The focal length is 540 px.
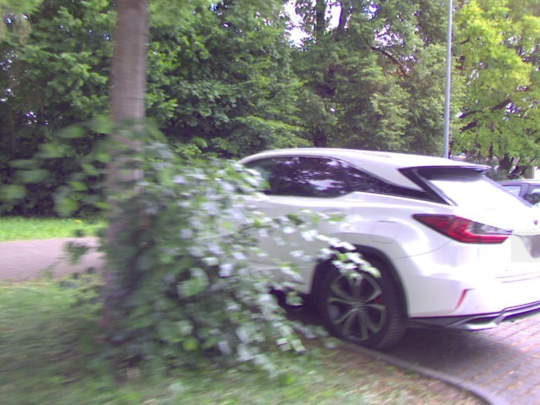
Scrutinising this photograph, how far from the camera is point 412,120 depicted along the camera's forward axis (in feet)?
61.5

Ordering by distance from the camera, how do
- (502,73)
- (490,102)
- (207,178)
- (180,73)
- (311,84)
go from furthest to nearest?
1. (490,102)
2. (502,73)
3. (311,84)
4. (180,73)
5. (207,178)

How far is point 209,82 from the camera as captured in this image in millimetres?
15289

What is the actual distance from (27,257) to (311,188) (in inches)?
169

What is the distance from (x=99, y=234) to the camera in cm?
348

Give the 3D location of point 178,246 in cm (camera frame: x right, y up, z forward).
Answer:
(-69, -32, 404)

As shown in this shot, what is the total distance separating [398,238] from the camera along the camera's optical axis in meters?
4.52

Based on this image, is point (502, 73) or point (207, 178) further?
point (502, 73)

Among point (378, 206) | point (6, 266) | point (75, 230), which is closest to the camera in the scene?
point (75, 230)

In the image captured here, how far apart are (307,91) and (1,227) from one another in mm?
11420

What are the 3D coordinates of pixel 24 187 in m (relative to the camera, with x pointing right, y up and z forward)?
(-1.36, 0.08, 2.87)

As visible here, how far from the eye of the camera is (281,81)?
17206mm

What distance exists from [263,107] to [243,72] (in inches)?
45.6

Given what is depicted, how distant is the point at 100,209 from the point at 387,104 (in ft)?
51.8

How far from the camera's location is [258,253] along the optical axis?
5584 millimetres

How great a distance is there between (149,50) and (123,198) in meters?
1.20

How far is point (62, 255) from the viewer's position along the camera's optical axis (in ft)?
14.4

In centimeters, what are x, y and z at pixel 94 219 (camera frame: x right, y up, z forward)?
(-117, -11, 350)

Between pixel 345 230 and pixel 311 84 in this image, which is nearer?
pixel 345 230

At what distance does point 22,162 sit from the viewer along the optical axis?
290 centimetres

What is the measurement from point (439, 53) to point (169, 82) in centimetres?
940

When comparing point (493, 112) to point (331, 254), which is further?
point (493, 112)

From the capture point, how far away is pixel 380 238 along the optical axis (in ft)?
15.2
